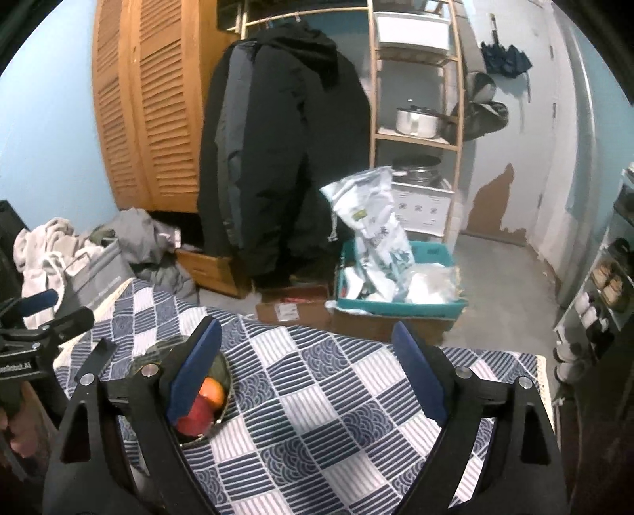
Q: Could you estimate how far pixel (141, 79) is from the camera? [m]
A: 0.573 meters
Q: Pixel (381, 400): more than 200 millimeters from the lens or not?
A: yes
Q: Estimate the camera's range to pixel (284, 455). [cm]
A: 28.0 centimeters
